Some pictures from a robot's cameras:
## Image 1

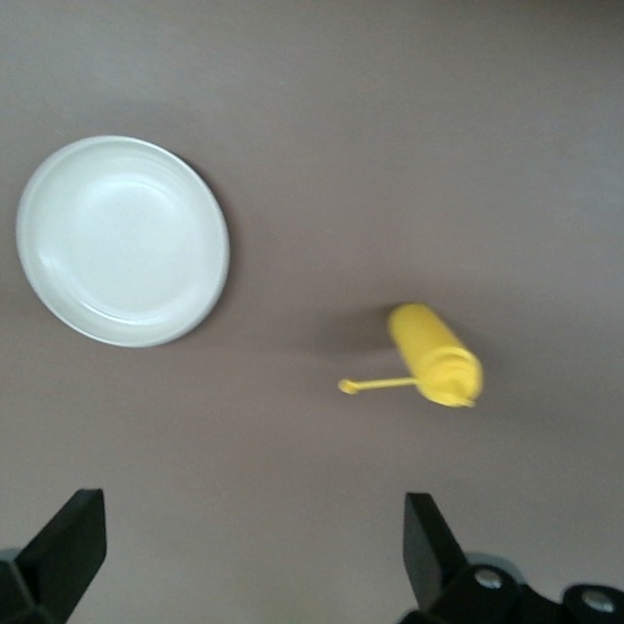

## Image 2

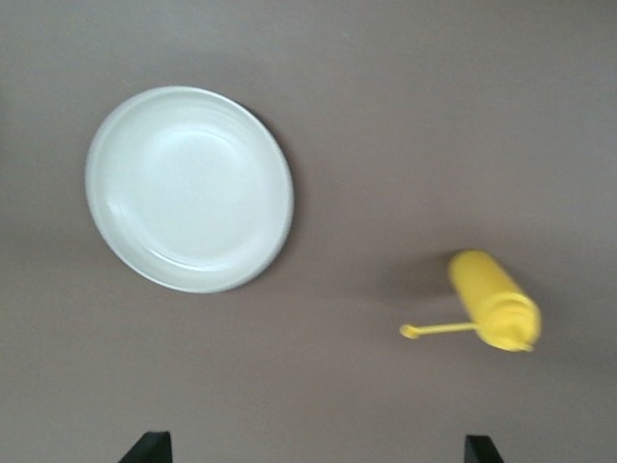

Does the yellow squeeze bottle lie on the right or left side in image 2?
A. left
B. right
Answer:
B
